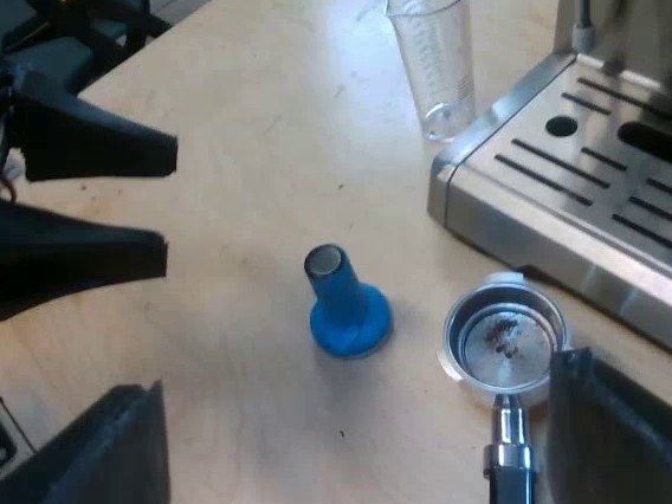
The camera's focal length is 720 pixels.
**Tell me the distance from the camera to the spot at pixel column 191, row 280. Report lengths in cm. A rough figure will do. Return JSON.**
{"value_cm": 51}

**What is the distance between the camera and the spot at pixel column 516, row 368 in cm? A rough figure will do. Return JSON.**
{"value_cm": 36}

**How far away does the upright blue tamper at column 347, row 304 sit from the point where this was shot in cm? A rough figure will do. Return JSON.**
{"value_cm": 41}

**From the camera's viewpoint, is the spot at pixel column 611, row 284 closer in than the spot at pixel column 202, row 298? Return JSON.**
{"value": true}

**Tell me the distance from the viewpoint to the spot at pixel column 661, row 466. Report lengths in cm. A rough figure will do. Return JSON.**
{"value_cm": 8}

